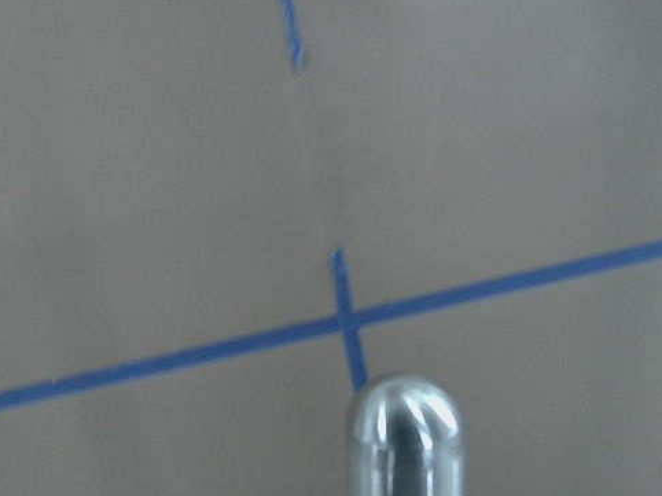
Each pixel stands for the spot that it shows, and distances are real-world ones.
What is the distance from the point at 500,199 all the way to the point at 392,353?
0.11 meters

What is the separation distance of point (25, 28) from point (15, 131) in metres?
0.06

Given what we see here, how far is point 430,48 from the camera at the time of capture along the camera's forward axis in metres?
0.36

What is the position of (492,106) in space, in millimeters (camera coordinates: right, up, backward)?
(91, 80, -361)

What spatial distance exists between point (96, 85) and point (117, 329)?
13.6 cm

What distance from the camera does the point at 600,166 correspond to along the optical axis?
35.9 centimetres

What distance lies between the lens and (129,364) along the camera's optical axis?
13.85 inches

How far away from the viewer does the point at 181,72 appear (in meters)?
0.37

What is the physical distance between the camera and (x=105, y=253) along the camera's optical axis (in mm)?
358

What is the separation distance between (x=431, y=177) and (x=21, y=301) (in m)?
0.24

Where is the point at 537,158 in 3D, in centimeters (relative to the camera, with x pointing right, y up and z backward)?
(11.7, 5.1, -35.9)

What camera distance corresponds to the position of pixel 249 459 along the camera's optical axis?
0.35 meters

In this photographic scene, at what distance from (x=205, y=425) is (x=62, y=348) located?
8.8 cm

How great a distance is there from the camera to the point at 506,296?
0.35 metres

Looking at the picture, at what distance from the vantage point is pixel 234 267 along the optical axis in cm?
35.6

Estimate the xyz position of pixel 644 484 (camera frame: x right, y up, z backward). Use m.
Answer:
(0.176, -0.132, -0.345)

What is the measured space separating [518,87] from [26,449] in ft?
1.10

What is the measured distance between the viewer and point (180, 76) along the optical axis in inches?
14.39
